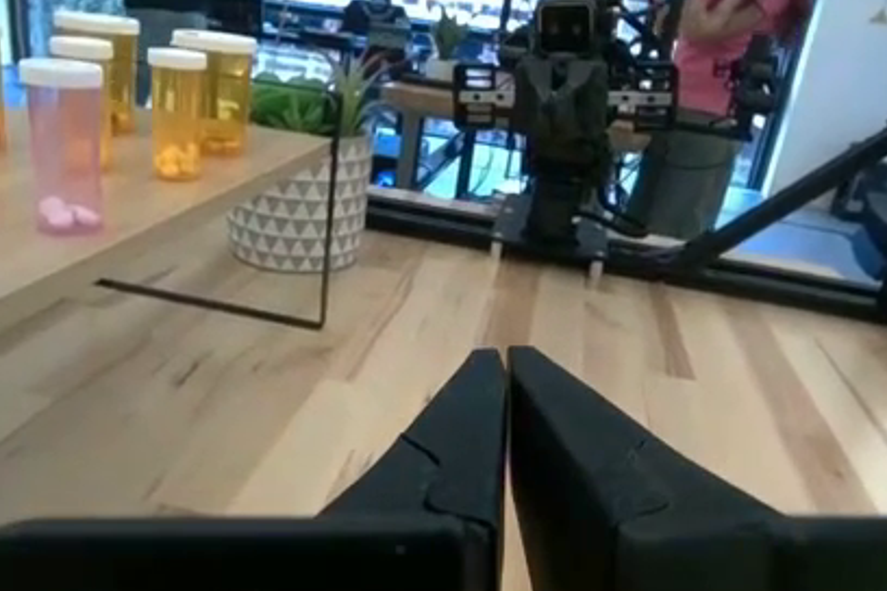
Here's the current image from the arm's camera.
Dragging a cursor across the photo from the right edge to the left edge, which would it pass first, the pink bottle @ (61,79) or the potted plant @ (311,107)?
The potted plant.
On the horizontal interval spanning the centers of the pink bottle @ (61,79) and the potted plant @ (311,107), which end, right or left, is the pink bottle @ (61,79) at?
Left.
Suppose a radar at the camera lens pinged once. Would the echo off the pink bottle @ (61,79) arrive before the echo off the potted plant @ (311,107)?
Yes.
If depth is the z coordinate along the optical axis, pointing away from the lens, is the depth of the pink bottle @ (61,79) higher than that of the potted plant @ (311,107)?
No.
